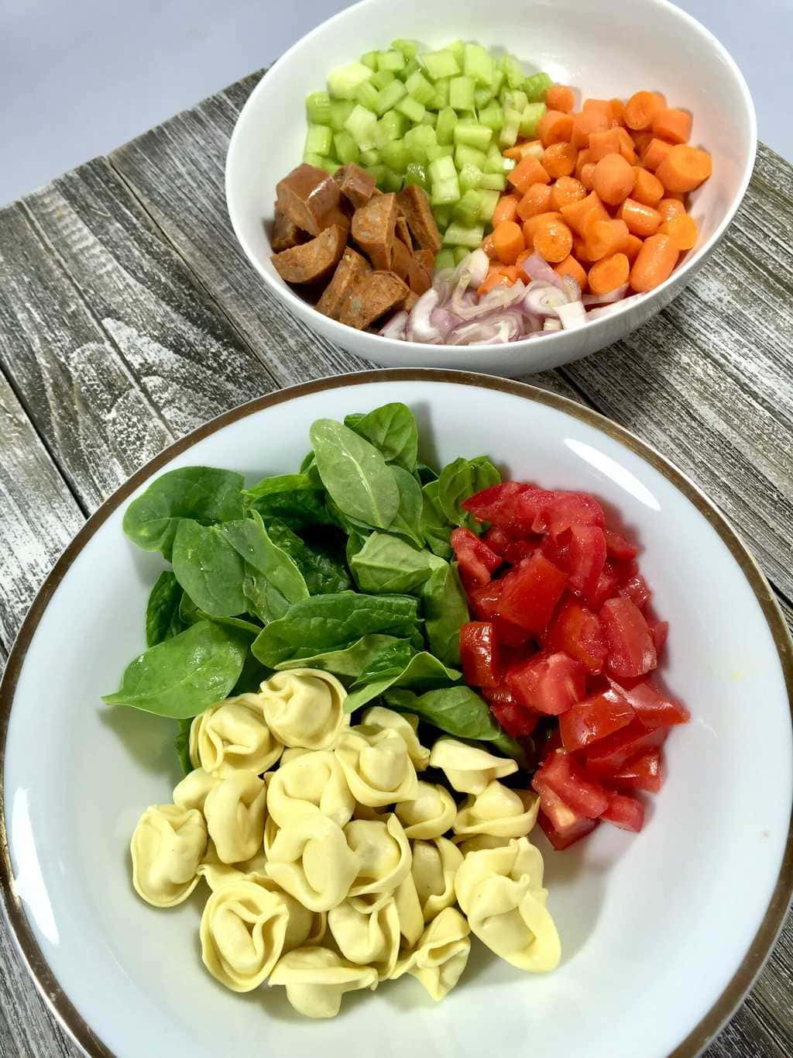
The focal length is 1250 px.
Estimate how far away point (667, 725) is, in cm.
34.4
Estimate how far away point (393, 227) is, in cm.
45.9
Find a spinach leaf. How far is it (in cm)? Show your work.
Location: (334, 625)
Opposite edges: (252, 646), (417, 604)
Size in pixels = sqrt((417 - 252)^2 + (646 - 604)^2) = 170 px
Actual size ≈ 4.9 cm
Distance from the camera = focal length * actual size / size in pixels = 1250 * 4.9 / 170 = 36.0 cm
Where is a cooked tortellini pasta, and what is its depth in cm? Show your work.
Location: (509, 904)
Opposite edges: (485, 849), (540, 973)
Size in pixels = sqrt((540 - 485)^2 + (973 - 849)^2) = 136 px
Actual size ≈ 3.5 cm
Distance from the camera = focal length * actual size / size in pixels = 1250 * 3.5 / 136 = 32.2 cm
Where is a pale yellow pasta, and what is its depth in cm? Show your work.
Location: (167, 854)
Opposite edges: (158, 907), (176, 805)
Size in pixels = sqrt((176 - 158)^2 + (907 - 805)^2) = 104 px
Actual size ≈ 2.8 cm
Distance from the camera = focal length * actual size / size in pixels = 1250 * 2.8 / 104 = 33.7 cm
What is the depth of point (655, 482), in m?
0.359
